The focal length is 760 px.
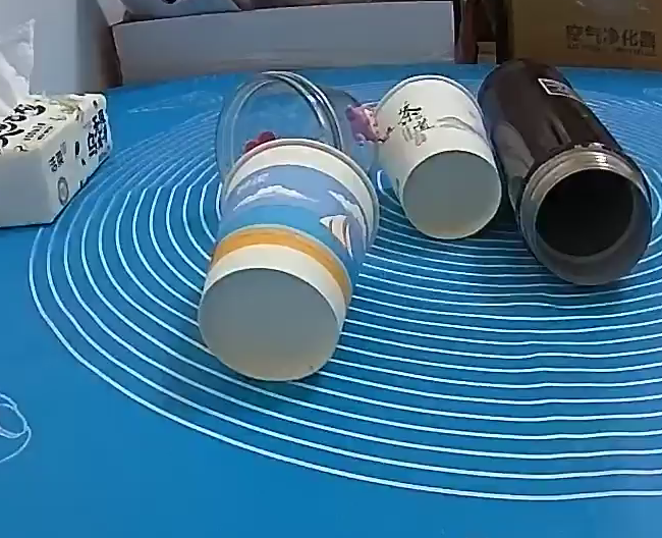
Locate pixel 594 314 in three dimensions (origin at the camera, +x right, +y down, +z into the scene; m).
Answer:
(0.114, 0.017, 0.314)

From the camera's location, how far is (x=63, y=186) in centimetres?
44.6

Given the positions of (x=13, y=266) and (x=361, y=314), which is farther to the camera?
(x=13, y=266)

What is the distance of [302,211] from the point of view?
0.921 feet

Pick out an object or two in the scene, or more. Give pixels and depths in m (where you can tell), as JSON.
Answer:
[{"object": "tissue box", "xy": [17, 159], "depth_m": 0.412}, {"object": "clear glass cup", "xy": [282, 118]}, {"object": "blue mat", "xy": [308, 516], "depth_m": 0.217}, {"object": "white paper cup", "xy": [440, 159], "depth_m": 0.362}, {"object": "black flask", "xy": [567, 174], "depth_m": 0.308}]

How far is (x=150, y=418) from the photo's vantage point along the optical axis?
0.861ft

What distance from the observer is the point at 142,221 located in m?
0.426

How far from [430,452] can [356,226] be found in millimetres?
99

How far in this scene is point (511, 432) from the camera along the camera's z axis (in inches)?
9.76

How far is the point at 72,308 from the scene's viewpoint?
33.8 centimetres

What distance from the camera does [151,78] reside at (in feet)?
2.607

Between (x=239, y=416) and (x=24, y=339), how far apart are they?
11.8 centimetres

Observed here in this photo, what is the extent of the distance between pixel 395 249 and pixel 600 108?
331 mm

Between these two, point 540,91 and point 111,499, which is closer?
point 111,499

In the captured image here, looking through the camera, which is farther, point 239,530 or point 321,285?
point 321,285

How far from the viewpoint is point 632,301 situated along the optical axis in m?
0.323

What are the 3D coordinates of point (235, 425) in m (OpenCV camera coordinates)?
(-0.032, 0.054, 0.256)

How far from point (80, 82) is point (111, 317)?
481 millimetres
